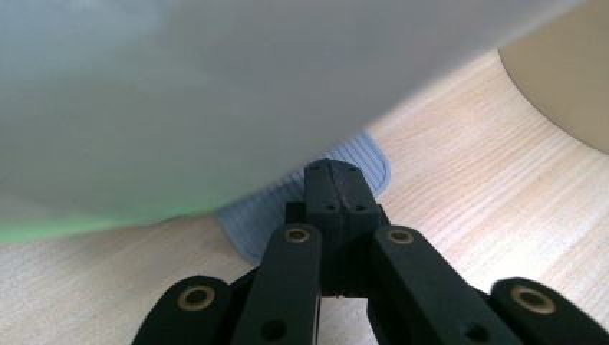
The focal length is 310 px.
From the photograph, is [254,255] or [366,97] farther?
[366,97]

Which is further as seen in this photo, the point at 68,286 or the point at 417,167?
the point at 417,167

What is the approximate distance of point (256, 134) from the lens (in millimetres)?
125

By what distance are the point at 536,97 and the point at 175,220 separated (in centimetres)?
18.8

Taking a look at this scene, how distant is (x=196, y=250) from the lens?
0.116 m

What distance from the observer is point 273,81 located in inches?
4.71

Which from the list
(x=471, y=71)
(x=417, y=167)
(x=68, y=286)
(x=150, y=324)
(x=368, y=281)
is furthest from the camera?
(x=471, y=71)

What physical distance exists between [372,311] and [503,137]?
0.123 meters

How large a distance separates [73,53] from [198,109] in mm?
45

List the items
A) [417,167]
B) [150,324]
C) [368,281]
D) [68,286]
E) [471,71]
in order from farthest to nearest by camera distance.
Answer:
[471,71] > [417,167] > [68,286] > [368,281] > [150,324]

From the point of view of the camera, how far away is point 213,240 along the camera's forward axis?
0.118m

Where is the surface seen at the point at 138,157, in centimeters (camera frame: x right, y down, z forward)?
(-6.2, -0.6, 11.7)

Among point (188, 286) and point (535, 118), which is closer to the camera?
point (188, 286)

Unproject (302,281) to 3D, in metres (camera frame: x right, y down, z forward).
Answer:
(0.000, 0.020, 0.057)

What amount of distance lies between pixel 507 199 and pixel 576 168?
42 mm

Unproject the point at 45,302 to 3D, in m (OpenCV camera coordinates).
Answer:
(-0.087, 0.044, 0.104)

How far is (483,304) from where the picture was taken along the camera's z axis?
50 millimetres

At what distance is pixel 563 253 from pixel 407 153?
2.87 inches

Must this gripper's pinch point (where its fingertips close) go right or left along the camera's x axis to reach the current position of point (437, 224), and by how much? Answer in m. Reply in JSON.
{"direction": "right", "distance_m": 0.044}

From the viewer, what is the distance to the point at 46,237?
113mm

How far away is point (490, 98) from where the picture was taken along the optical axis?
16.3 centimetres

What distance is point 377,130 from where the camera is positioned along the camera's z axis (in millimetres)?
148

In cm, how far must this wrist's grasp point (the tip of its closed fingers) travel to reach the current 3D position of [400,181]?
3.9

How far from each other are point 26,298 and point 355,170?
0.118 meters

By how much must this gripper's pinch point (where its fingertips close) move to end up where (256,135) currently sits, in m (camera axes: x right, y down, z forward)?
(-0.029, -0.022, 0.012)

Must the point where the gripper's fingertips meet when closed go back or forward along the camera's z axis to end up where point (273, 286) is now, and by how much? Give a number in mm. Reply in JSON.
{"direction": "back", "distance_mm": 58}

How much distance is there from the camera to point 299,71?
121mm
